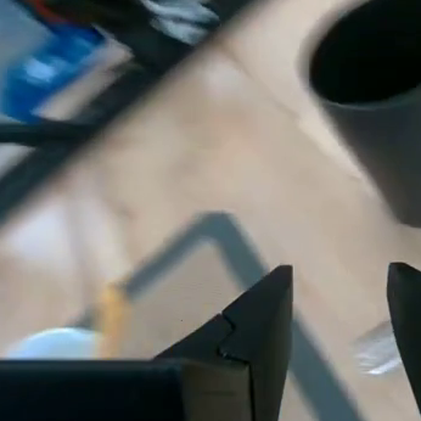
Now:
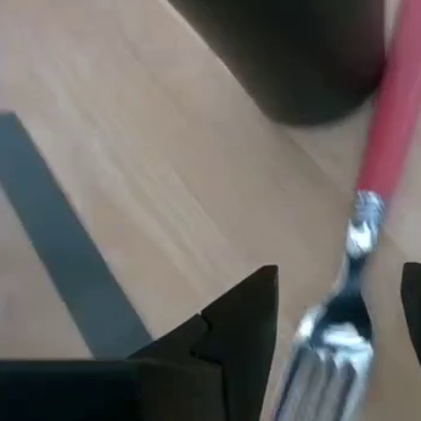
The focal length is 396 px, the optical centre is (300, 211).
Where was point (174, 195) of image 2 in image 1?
[335, 270]
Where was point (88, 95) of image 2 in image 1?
[278, 207]
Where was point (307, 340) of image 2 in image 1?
out of view
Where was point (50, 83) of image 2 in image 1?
[253, 198]
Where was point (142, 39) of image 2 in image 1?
[313, 174]
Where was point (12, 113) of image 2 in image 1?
[229, 216]
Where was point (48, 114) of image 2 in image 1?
[252, 218]
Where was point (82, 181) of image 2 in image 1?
[274, 260]
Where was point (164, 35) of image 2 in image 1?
[328, 172]
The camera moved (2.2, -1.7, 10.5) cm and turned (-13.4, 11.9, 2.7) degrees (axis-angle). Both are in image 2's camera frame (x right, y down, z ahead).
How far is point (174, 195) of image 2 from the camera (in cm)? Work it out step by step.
Same point in image 1: (335, 270)
Lens distortion: small
Corrected for the turn = (335, 270) rotated by (13.4, -11.9, -2.7) degrees = (253, 177)
Parallax in x = 253 - 174 = 79 px
Pixels from centre = 253 - 300 = -47 px
Depth = (focal length × move right - pixels from centre × move ahead) / parallax = (396 × 2.2 - (-47) × 10.5) / 79 = (871.2 - (-493.5)) / 79 = 1364.7 / 79 = 17.3 cm
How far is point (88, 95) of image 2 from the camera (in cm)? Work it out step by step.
Same point in image 1: (278, 207)
Lens distortion: small
Corrected for the turn = (278, 207) rotated by (13.4, -11.9, -2.7) degrees = (188, 113)
Parallax in x = 188 - 88 = 100 px
Pixels from centre = 188 - 300 = -112 px
Depth = (focal length × move right - pixels from centre × move ahead) / parallax = (396 × 2.2 - (-112) × 10.5) / 100 = (871.2 - (-1176)) / 100 = 2047.2 / 100 = 20.5 cm
